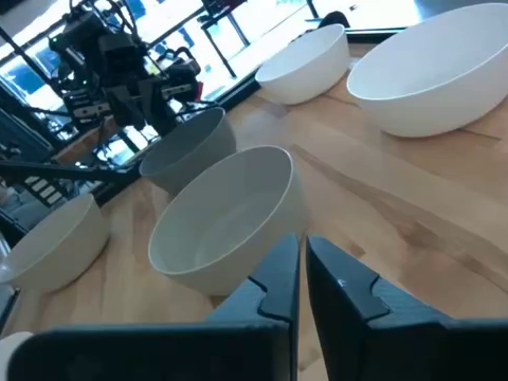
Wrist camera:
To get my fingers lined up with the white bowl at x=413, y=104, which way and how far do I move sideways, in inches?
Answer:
Right 4.0in
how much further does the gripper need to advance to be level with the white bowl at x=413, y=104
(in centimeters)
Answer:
About 19.8cm
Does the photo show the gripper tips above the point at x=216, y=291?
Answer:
Yes
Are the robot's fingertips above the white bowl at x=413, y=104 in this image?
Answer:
No
